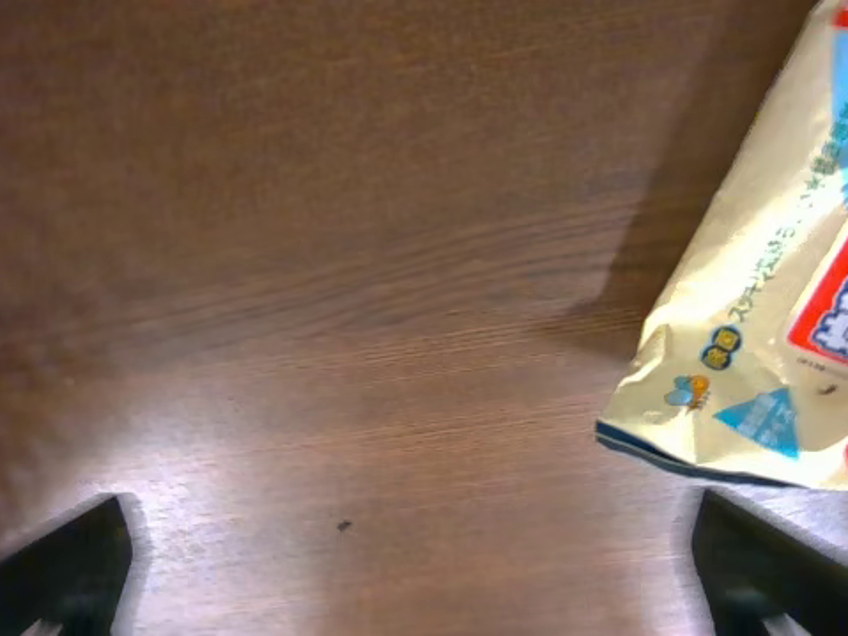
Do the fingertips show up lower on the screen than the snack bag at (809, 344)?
Yes.
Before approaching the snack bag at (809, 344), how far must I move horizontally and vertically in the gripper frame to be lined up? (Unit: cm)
Shift 16cm right and 4cm down.
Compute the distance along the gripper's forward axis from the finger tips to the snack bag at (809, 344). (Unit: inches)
About 5in along the axis.
